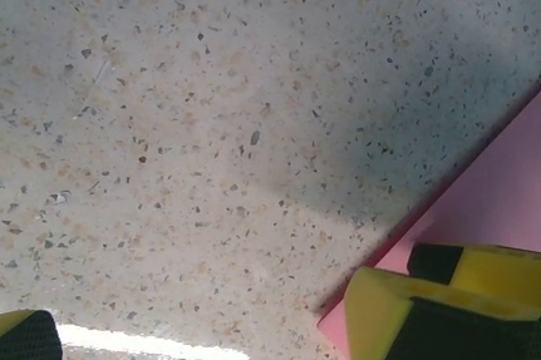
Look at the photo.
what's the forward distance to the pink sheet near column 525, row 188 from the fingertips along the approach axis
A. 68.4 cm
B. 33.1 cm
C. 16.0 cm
C
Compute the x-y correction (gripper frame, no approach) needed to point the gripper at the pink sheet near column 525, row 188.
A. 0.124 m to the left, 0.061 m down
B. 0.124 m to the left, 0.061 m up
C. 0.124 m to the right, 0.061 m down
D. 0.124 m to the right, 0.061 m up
C
